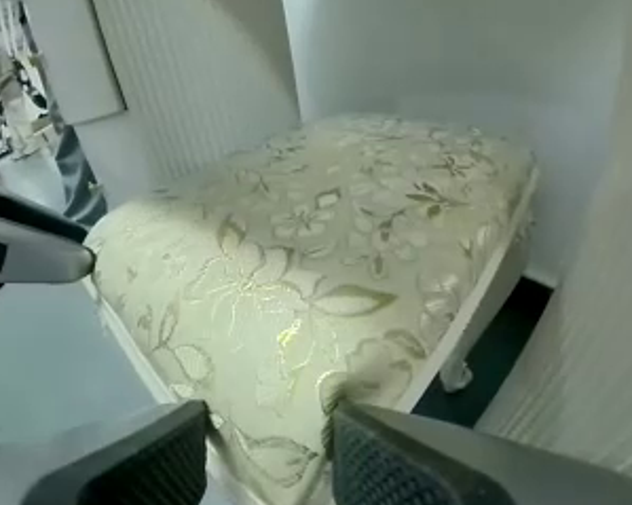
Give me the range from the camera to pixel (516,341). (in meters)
0.567m
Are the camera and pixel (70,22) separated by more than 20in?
No
